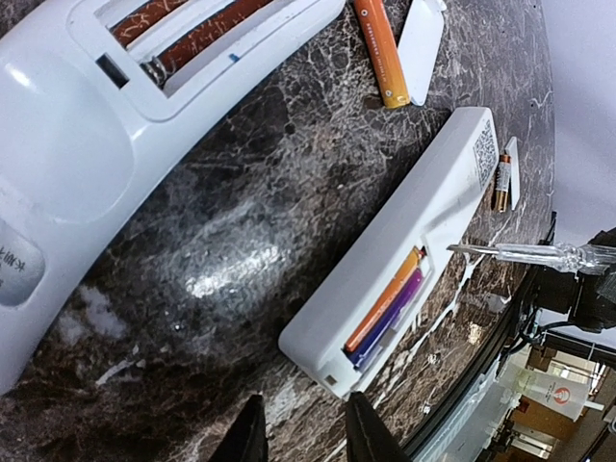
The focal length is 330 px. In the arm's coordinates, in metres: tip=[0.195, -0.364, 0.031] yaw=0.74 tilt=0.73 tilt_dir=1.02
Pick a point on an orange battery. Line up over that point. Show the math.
Orange battery: at (388, 69)
Spot straight below the gripper: (271, 379)
Gap right in the image ~ 0.048 m
Gap up in the image ~ 0.105 m
Image right, in the arm's axes = (cos(yaw), sin(yaw)) = (cos(0.74), sin(0.74)) = (0.738, 0.674)
Image up, in the arm's axes = (-sin(yaw), cos(yaw)) = (-0.674, 0.738)
Move = gap right * image right + gap up * image up = 0.048 * (0.738, 0.674) + 0.105 * (-0.674, 0.738) = (-0.035, 0.110) m
Goal = tip + move = (0.195, -0.364) + (-0.035, 0.110) = (0.160, -0.254) m
Distance to move = sqrt((-0.035)**2 + 0.110**2) = 0.115 m
Lined up before moving (within 0.02 m)? 0.115 >= 0.02, so no
